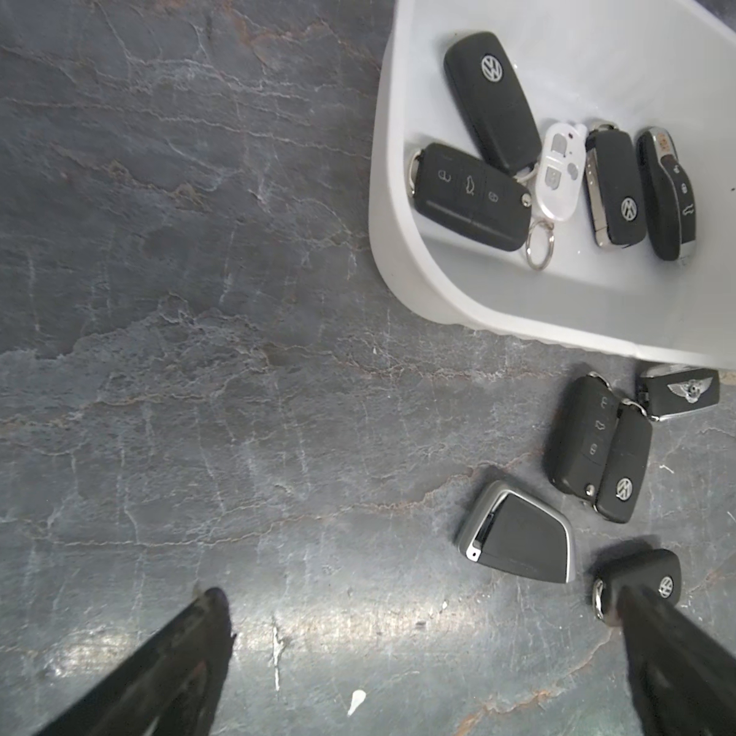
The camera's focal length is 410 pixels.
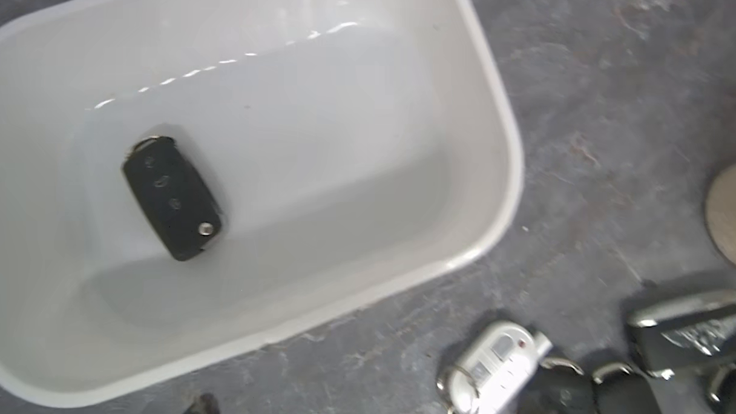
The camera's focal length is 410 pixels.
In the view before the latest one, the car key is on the right.
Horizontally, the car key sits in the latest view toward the left.
